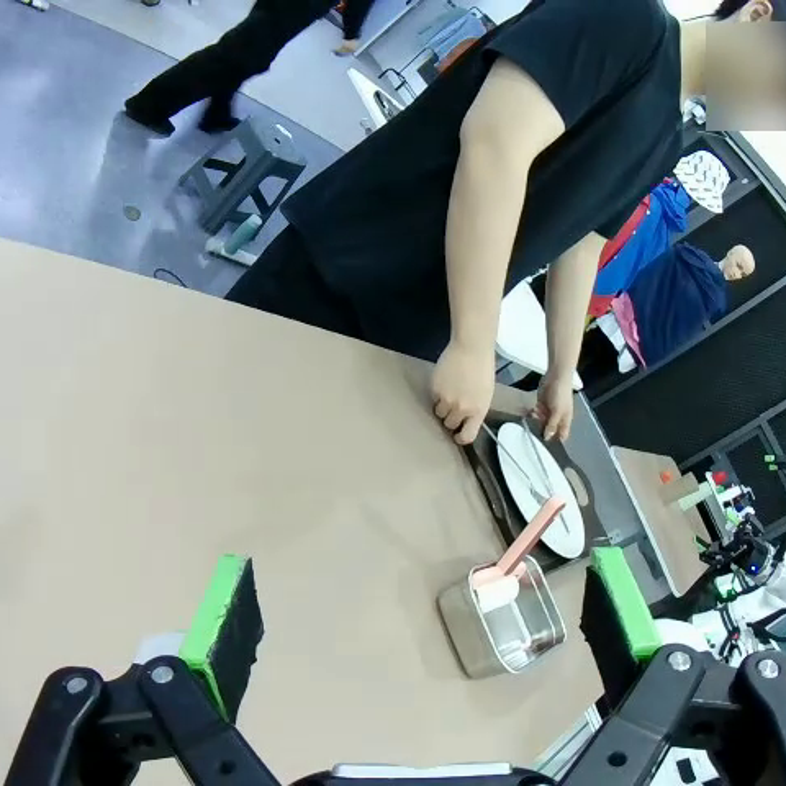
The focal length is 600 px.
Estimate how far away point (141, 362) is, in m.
0.491
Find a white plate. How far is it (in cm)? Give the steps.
Pixel: (562, 539)
Edges: (507, 422), (574, 557)
Apparent size = sqrt((574 - 507)^2 + (557 - 422)^2) = 151 px
Real size: about 25.1 cm
Depth = focal length * real size / apparent size = 600 * 25.1 / 151 = 99.7 cm
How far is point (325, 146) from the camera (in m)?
3.487
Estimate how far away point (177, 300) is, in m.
0.570
